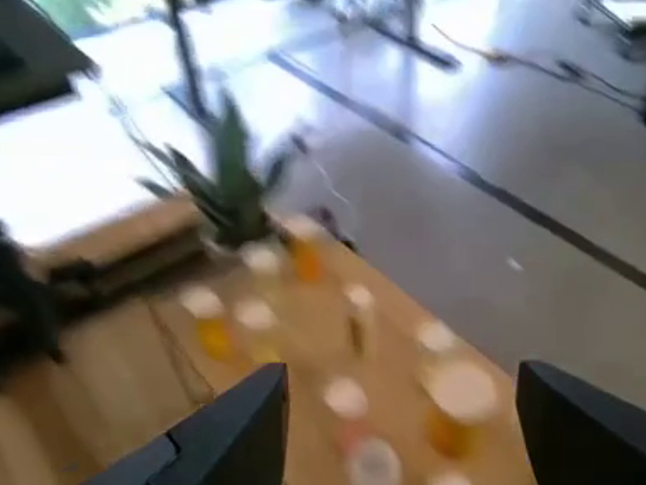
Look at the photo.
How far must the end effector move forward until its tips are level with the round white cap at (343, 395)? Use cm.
23.4 centimeters.
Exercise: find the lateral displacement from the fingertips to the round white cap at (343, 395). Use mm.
Looks like 21 millimeters to the left.
